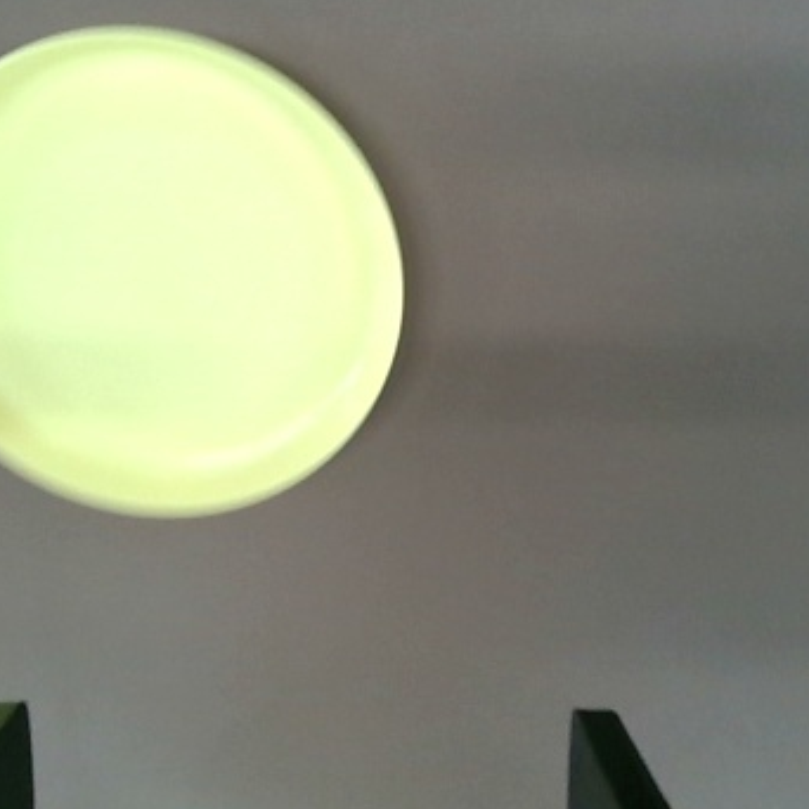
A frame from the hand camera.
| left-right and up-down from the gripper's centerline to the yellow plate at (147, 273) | Left: 7.1 cm; up: 8.5 cm |
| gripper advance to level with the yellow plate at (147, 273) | 19.2 cm |
